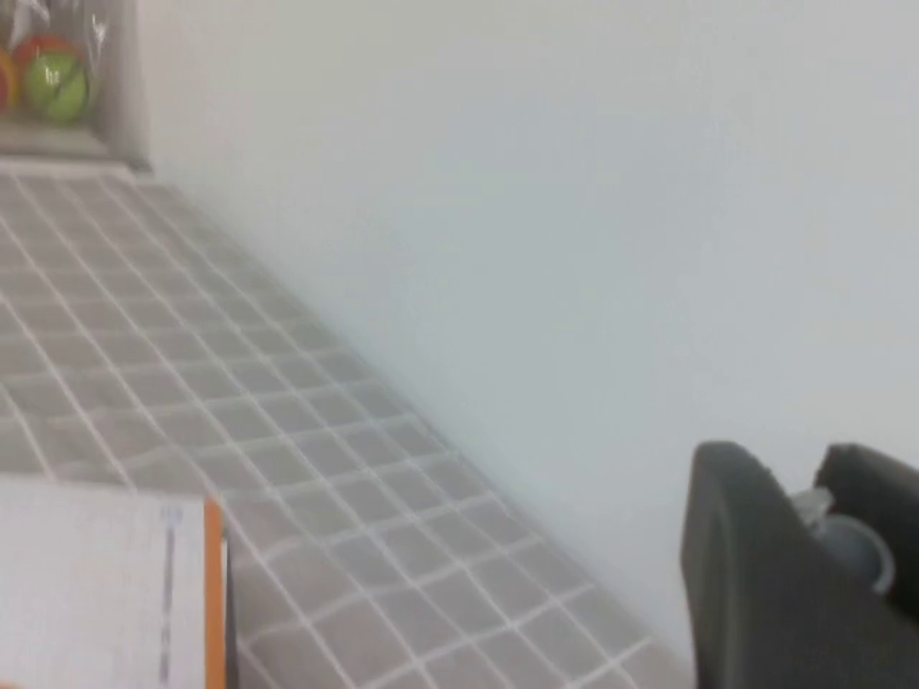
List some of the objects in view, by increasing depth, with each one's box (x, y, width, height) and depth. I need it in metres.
- clear plastic bag: [0, 0, 109, 125]; 0.970 m
- green toy ball: [22, 52, 68, 73]; 0.977 m

